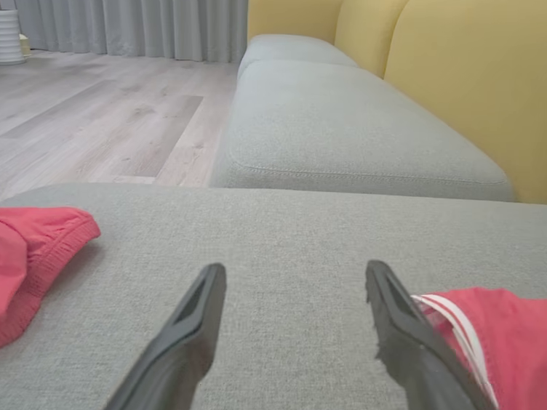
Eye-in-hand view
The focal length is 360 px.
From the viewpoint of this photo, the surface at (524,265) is 310 millimeters away.
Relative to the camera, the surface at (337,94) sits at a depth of 958 millimeters.
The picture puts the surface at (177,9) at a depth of 3423 millimeters.
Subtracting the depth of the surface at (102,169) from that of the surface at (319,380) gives -1144 millimeters.
